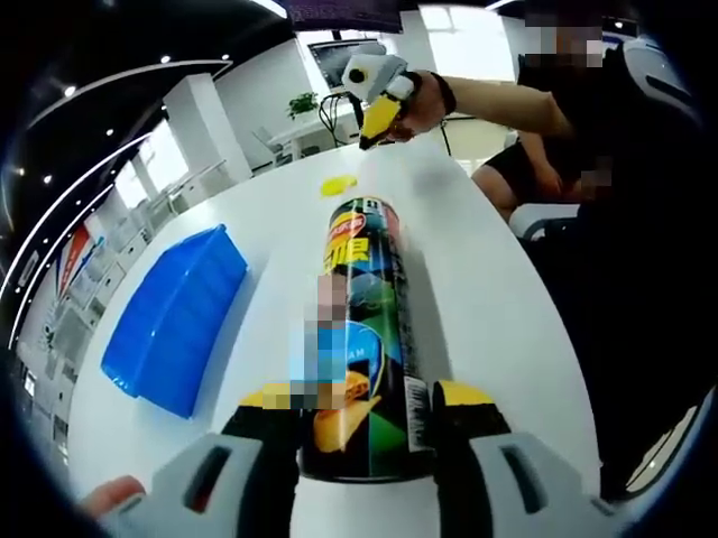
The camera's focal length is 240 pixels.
Q: Which is the closer of the two, the spot at pixel <276, 318> or the spot at pixel <475, 152>?
A: the spot at pixel <276, 318>
Q: How do the spot at pixel <301, 192> and the spot at pixel <440, 319> compare, which is closer to the camera?
A: the spot at pixel <440, 319>
Q: What is the depth value of the spot at pixel <481, 356>?
A: ~0.144m
Q: Tell me the distance from the viewpoint to the point near <494, 303>.
A: ~0.171m
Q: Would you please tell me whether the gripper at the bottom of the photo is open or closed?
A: The gripper is open, with its jaws apart on either side of the can.
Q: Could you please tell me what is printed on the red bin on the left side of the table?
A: The bin on the left is actually blue, not red, and no print is visible on it.
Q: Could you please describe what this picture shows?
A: A gripper with yellow tips is positioned around a colorful chip can on a white table, with a blue bin to the left and a person holding another yellow-tipped device in a bright office in the background.
